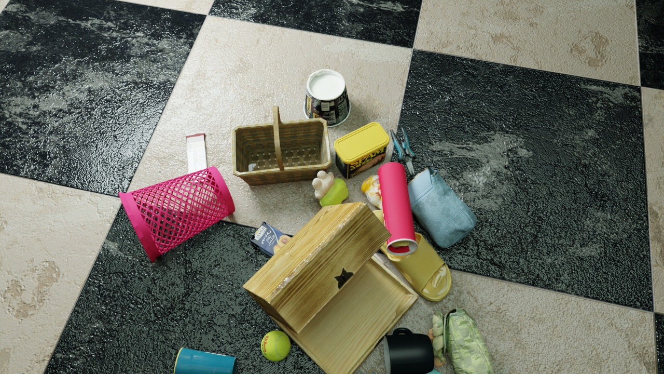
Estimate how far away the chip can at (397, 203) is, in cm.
111.7
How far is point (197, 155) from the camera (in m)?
1.292
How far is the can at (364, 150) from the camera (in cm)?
124.4
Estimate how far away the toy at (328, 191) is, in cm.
120.5
